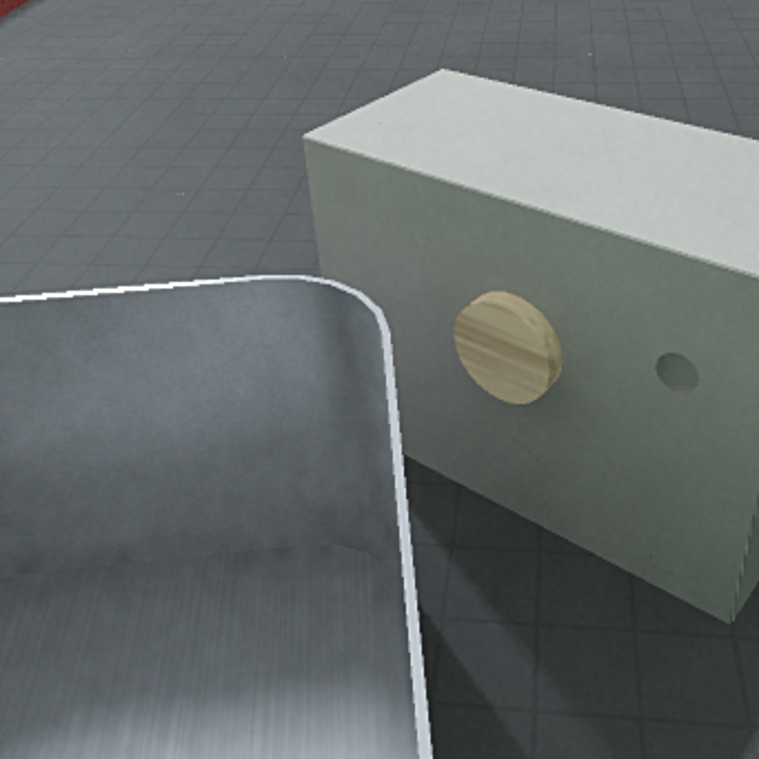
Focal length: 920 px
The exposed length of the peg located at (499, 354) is 0.006 m.
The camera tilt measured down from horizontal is 38 deg.
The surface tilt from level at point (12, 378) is 90 deg.
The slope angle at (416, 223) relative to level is 90 deg.
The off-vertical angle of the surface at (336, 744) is 90 deg.
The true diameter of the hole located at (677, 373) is 0.011 m.
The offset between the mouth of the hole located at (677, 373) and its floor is 0.004 m.
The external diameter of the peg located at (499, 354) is 0.031 m.
